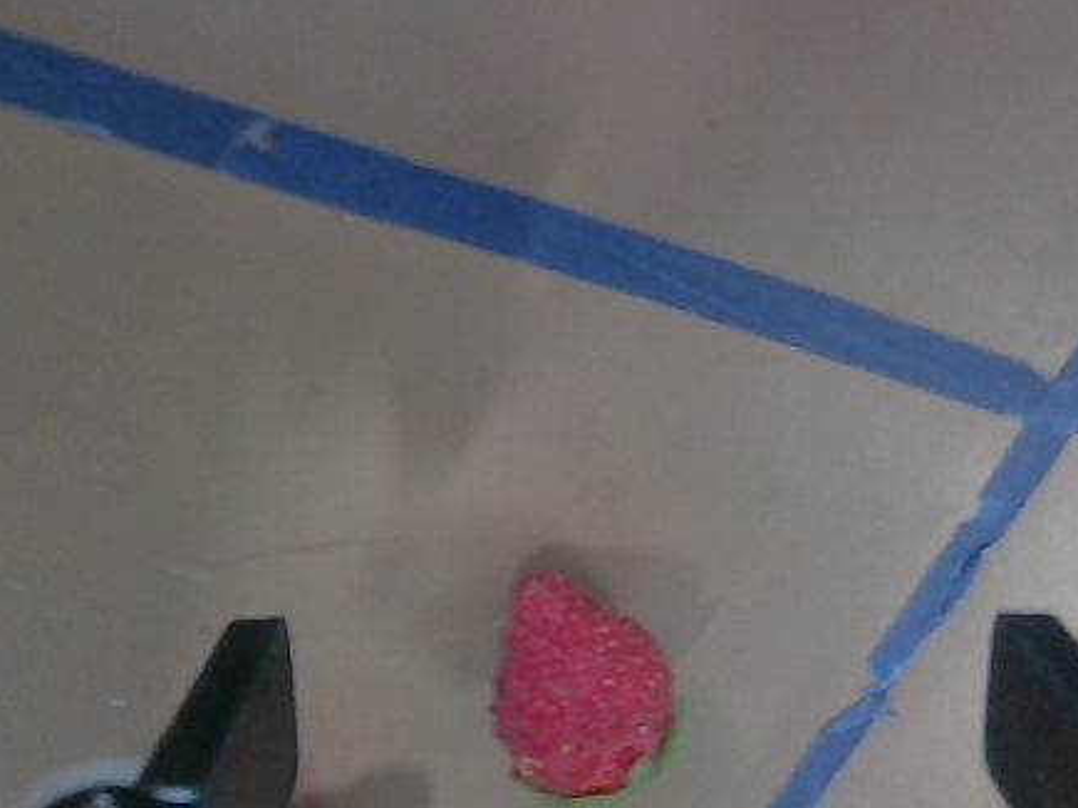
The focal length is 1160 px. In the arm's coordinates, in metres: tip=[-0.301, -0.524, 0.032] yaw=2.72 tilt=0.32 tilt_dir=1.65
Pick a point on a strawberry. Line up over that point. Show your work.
Strawberry: at (586, 675)
Going straight down, the gripper lands at: (590, 502)
Error right in the picture: about -0.005 m
Error up in the picture: about -0.019 m
Picture right, in the arm's axes = (cos(yaw), sin(yaw)) = (cos(2.72), sin(2.72)) = (-0.912, 0.409)
Picture up, in the arm's axes = (-sin(yaw), cos(yaw)) = (-0.409, -0.912)
Move = error right * picture right + error up * picture up = -0.005 * (-0.912, 0.409) + (-0.019) * (-0.409, -0.912) = (0.012, 0.015) m
Target = tip + move = (-0.301, -0.524) + (0.012, 0.015) = (-0.289, -0.509) m
Length of the move = sqrt(0.012^2 + 0.015^2) = 0.019 m
Already lined up (within 0.02 m)? 0.019 < 0.02, so yes
